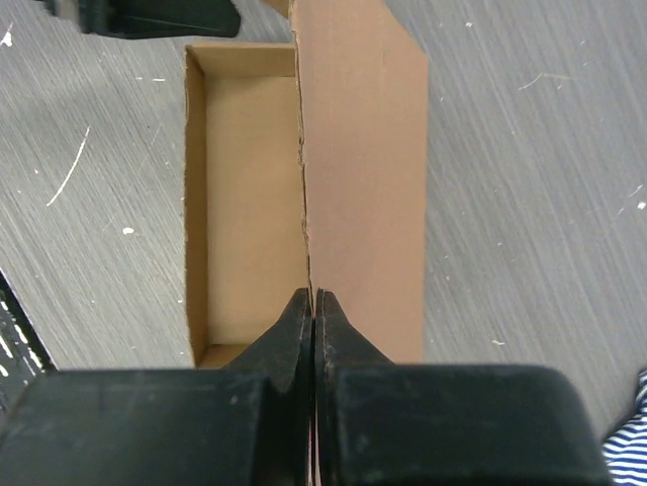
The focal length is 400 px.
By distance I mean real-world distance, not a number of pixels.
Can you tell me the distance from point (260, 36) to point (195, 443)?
1.279 ft

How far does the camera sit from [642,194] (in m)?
0.412

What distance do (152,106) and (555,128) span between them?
390 mm

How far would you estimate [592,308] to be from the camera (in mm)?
416

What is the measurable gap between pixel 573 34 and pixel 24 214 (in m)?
0.547

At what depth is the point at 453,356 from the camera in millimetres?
403

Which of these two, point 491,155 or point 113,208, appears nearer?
point 113,208

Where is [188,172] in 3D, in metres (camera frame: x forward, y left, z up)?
(0.332, 0.109, 0.063)

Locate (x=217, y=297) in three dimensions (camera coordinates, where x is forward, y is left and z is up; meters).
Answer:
(0.368, 0.093, -0.046)

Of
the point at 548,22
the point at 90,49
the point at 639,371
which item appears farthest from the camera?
the point at 639,371

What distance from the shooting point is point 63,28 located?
1.118ft

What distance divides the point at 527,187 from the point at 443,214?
0.302 feet

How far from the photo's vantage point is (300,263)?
1.234 feet

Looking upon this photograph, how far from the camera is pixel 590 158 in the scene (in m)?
0.402

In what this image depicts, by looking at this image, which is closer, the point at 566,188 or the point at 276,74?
the point at 276,74

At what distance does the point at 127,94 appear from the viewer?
13.80 inches

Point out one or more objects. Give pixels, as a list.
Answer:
- thin cardboard lid [365,153]

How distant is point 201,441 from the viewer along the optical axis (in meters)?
0.031
